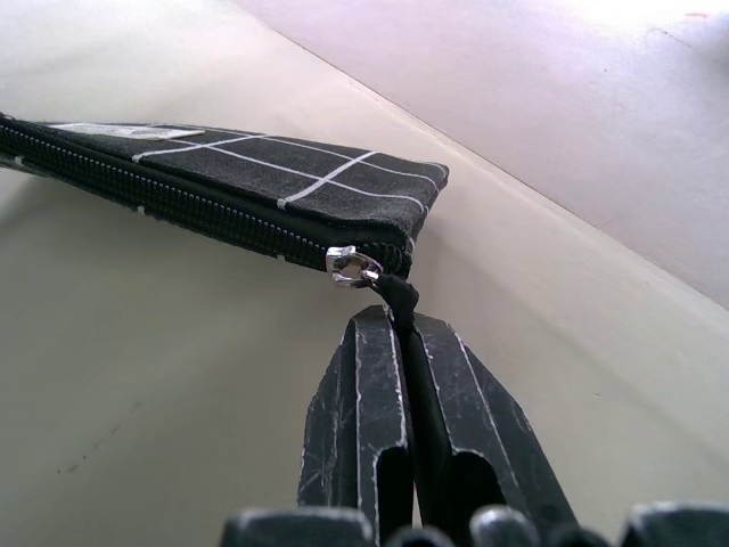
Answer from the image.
### What's the depth of pixel 591,24 in this frame, in metres? Just the number.
0.295

### Looking at this photo, what's the depth of pixel 232,231, in metres? Just the number.
0.098

### What's the depth of the silver slider at 352,264 in this frame, in metres? Just the number.
0.089

### Depth to pixel 423,193, please. Answer in metres. Just the number.
0.131

### Is pixel 525,422 further away from the camera than pixel 572,168?
No.

### From the silver slider at 352,264, how far is pixel 424,184, in metres? Just the number.
0.062

### How far away does pixel 424,184 sit from the point where this was shot, in metres? Just the number.
0.141

